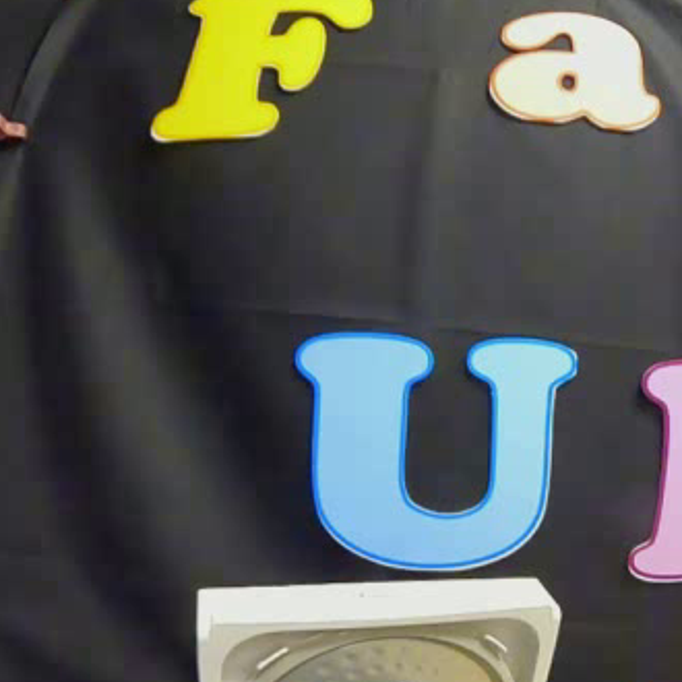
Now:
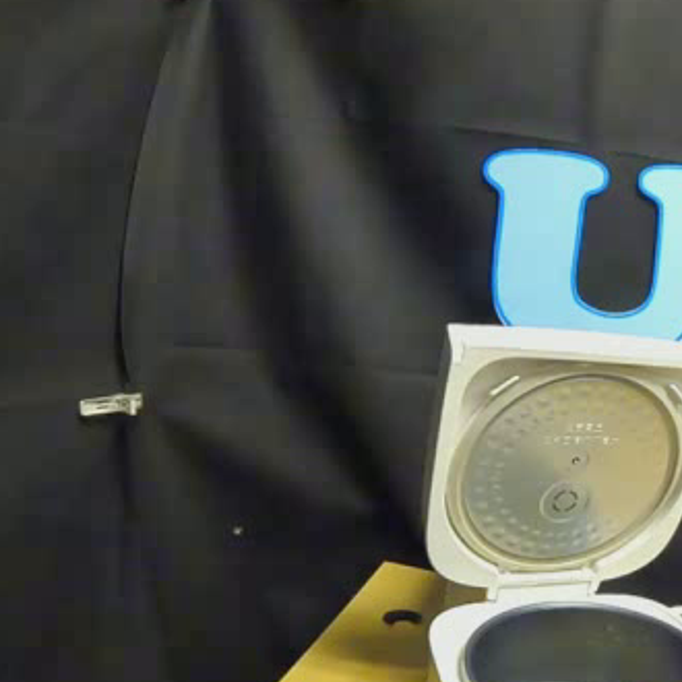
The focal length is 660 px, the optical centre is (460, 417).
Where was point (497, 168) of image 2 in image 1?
[311, 356]
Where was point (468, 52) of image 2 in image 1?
[279, 219]
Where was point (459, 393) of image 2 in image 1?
[216, 670]
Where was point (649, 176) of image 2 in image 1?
[480, 354]
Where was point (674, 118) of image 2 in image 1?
[506, 281]
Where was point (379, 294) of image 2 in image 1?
[195, 500]
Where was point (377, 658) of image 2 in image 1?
out of view
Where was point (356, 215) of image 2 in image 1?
[162, 409]
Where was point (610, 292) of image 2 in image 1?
[444, 490]
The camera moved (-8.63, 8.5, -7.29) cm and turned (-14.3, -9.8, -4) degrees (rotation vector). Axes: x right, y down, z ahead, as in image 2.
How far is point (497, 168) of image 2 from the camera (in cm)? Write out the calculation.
Match in image 1: (311, 356)
Lens distortion: too large to triangulate
Estimated depth ~ 81.8 cm
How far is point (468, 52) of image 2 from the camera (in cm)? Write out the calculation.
Match in image 1: (279, 219)
Lens distortion: too large to triangulate
Estimated depth ~ 77.8 cm
